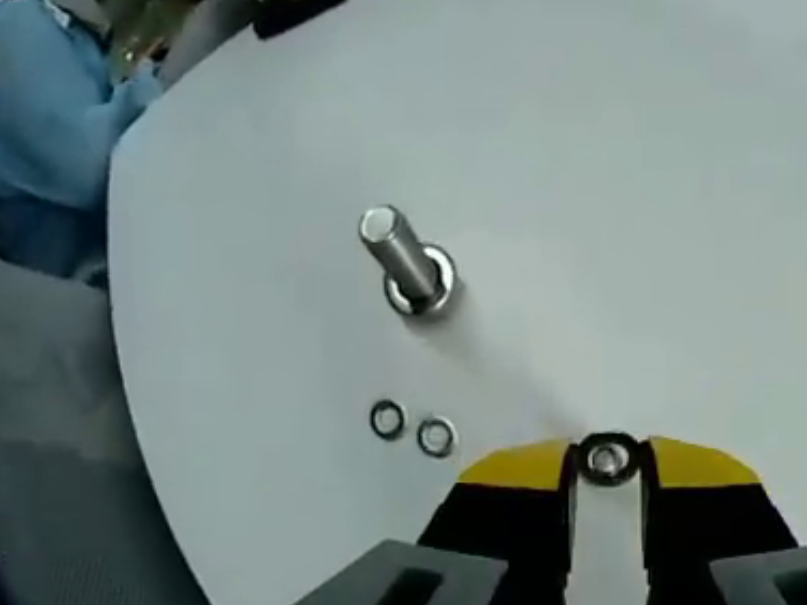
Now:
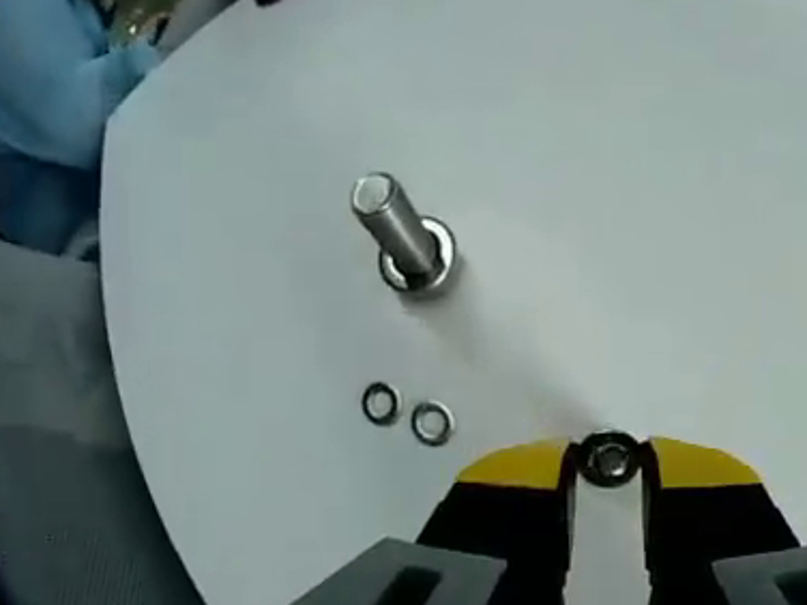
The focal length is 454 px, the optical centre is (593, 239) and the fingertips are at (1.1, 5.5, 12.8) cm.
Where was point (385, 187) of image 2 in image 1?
[390, 218]
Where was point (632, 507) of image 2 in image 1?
[630, 507]
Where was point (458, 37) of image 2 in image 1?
[453, 71]
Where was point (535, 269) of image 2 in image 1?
[531, 291]
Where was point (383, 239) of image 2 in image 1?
[388, 265]
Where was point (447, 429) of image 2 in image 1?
[450, 442]
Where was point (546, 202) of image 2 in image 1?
[539, 228]
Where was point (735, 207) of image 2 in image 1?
[721, 227]
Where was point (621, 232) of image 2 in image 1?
[611, 255]
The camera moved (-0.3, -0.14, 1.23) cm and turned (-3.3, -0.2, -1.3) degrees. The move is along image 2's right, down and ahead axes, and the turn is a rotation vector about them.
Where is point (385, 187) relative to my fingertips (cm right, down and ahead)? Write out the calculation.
Same point in image 1: (390, 218)
Lens distortion: too large to triangulate
Depth ≈ 14.1 cm
Right of the camera ≈ -7.0 cm
Down from the camera ≈ -1.8 cm
From the fingertips = (right, down, depth) − fingertips = (-7.0, -1.8, 14.1) − (1.1, 5.5, 12.8) = (-8.1, -7.3, 1.3) cm
Between the fingers? no
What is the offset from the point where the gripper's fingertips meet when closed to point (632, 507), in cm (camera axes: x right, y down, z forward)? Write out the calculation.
Same point in image 1: (630, 507)
Lens distortion: too large to triangulate
Depth ≈ 15.6 cm
Right of the camera ≈ 1.5 cm
Down from the camera ≈ 10.5 cm
From the fingertips = (right, down, depth) − fingertips = (1.5, 10.5, 15.6) − (1.1, 5.5, 12.8) = (0.4, 5.0, 2.8) cm
Between the fingers? no
